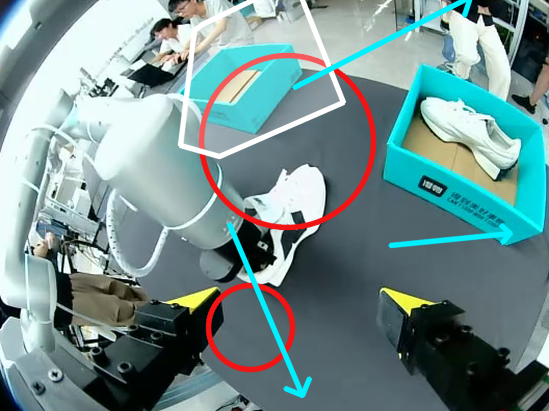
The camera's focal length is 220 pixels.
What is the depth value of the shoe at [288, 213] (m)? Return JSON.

{"answer_m": 0.464}

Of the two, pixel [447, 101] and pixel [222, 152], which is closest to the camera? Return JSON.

{"answer": "pixel [447, 101]"}

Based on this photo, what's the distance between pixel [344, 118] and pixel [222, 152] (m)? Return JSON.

{"answer_m": 0.388}

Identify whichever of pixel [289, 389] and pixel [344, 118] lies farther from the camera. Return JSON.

{"answer": "pixel [344, 118]"}

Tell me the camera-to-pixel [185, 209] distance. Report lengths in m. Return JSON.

{"answer_m": 0.209}

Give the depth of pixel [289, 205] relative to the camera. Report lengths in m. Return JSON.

{"answer_m": 0.466}

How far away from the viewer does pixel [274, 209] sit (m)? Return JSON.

{"answer_m": 0.454}

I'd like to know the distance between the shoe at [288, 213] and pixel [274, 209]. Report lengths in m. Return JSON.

{"answer_m": 0.032}

